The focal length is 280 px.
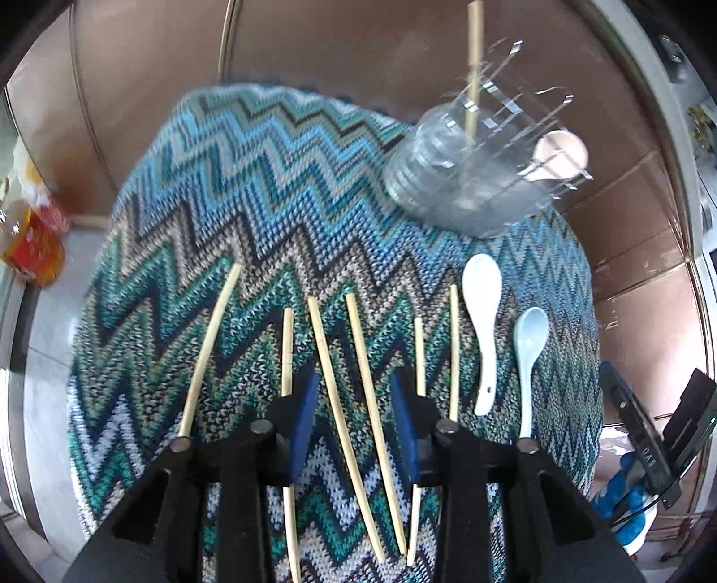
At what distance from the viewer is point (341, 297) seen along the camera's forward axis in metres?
0.18

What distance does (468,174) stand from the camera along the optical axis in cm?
16.7

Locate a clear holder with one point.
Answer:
(471, 180)

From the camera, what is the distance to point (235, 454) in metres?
0.06

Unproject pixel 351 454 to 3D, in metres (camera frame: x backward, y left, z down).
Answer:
(-0.151, 0.002, 0.094)

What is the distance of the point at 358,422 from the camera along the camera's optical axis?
162mm

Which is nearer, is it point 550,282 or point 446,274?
point 446,274

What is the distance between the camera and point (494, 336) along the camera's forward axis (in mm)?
223

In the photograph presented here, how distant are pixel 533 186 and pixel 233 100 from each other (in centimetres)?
28.9

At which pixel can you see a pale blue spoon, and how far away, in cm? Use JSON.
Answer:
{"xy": [529, 354], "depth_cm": 22.3}

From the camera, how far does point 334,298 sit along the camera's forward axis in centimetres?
18.2

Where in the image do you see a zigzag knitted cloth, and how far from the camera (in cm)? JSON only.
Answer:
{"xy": [251, 189], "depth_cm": 18.1}

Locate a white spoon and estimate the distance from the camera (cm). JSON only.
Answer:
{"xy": [482, 332], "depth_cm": 20.9}

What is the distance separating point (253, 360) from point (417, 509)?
0.15 meters

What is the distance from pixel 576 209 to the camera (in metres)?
0.36

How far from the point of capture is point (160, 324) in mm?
135

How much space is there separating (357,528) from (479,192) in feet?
0.84

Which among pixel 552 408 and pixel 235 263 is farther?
pixel 552 408

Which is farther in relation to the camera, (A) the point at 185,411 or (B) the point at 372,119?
(B) the point at 372,119

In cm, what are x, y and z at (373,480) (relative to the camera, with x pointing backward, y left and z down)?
(-15.2, -1.2, 11.6)

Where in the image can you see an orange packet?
(32,251)

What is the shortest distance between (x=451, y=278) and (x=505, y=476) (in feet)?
0.59
